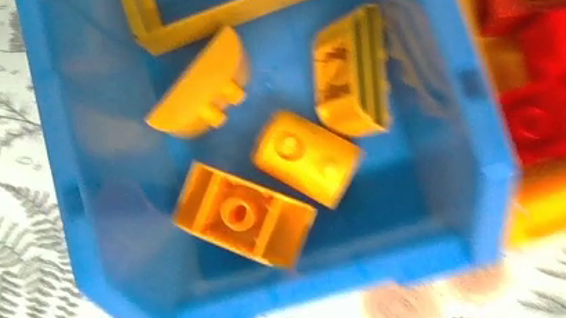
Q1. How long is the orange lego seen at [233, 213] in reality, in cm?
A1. 6.3 centimeters.

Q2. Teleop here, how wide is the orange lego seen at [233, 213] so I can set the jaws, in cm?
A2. 3.2 centimeters.

